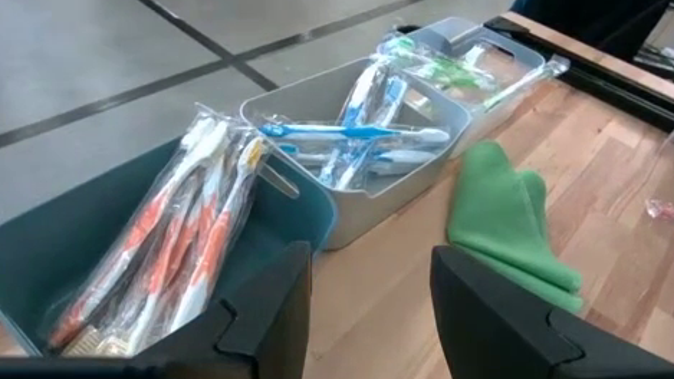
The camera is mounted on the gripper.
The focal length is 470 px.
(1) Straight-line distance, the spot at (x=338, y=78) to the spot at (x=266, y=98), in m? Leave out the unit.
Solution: 0.097
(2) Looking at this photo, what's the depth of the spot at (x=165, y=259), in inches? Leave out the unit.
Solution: 12.2
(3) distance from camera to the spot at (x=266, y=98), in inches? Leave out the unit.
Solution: 16.5
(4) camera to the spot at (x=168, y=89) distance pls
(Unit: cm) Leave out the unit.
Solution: 202.6
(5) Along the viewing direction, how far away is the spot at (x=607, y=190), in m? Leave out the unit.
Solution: 0.539
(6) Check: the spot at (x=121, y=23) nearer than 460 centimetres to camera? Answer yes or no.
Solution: yes
